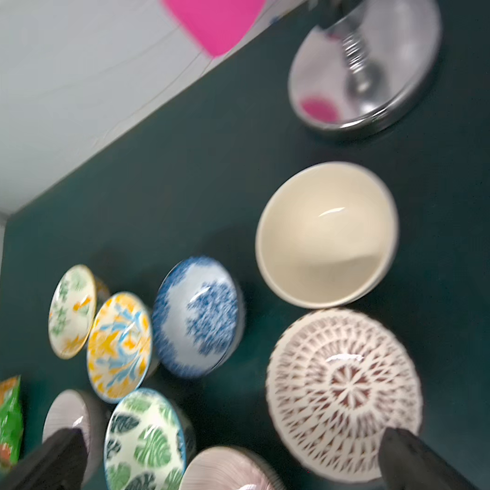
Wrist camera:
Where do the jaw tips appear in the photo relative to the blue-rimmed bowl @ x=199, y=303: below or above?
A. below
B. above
A
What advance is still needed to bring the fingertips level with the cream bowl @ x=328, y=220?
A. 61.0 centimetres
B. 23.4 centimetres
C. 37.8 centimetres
B
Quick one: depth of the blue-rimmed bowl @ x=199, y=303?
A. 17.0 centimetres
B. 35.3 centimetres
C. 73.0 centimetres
B
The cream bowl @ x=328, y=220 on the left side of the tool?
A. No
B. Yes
A
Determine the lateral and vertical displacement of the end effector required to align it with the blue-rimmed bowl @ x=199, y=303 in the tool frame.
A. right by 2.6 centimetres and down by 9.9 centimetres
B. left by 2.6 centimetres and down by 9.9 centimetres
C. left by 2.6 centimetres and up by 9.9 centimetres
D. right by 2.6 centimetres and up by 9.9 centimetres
B
